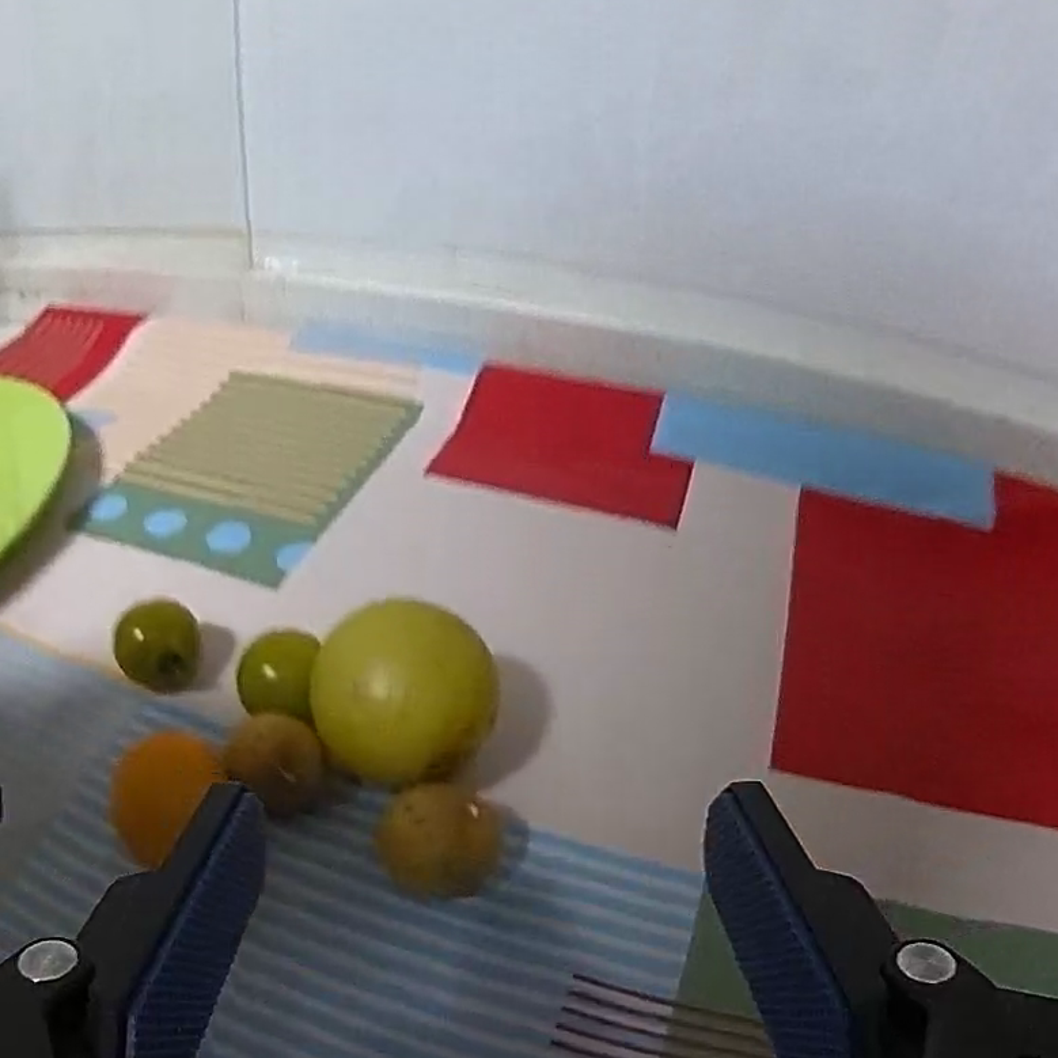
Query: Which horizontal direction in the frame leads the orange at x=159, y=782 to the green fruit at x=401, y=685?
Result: right
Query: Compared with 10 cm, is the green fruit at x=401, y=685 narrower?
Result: yes
